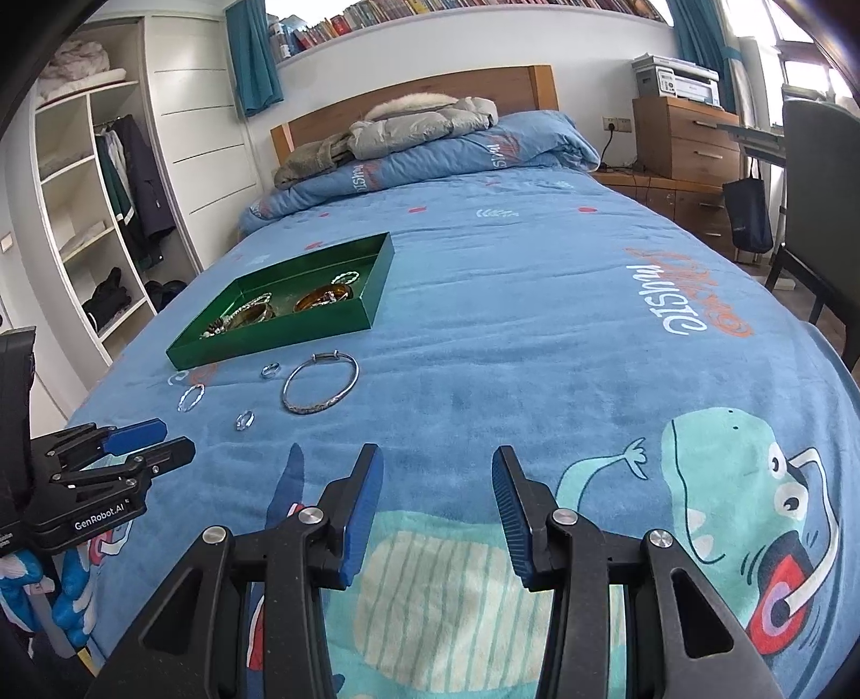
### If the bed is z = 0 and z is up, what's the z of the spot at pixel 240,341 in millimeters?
19

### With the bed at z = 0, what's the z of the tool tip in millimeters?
48

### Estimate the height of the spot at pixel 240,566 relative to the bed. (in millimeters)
90

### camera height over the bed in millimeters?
157

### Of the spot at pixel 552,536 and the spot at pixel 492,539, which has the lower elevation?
spot at pixel 492,539

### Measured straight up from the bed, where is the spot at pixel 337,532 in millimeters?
86

